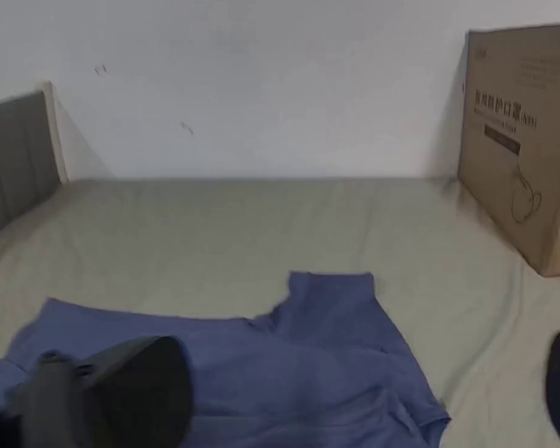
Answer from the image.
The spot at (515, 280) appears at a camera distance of 22.0 in.
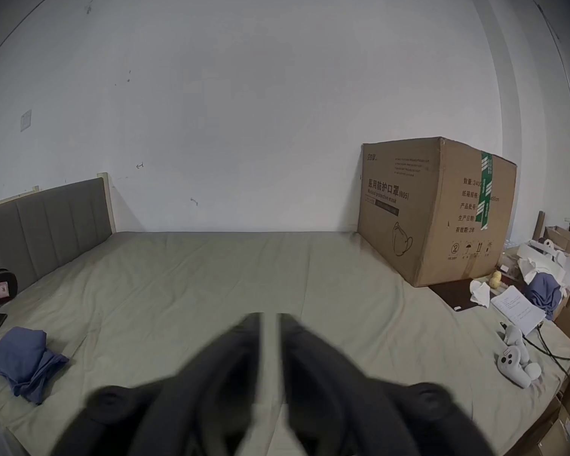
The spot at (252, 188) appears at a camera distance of 43.9 in.
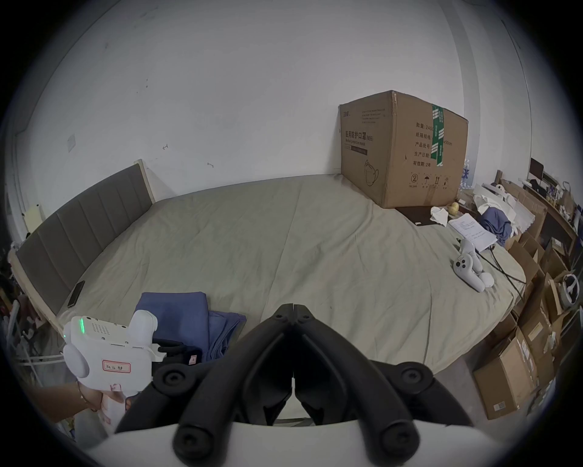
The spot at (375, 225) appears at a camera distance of 22.4 in.
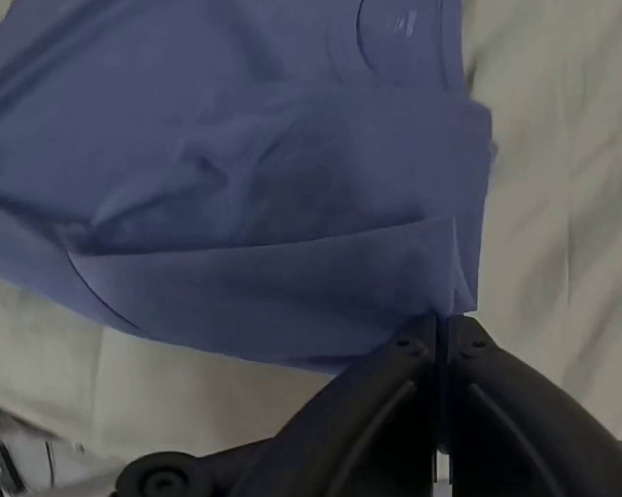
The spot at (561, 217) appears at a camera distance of 6.3 in.
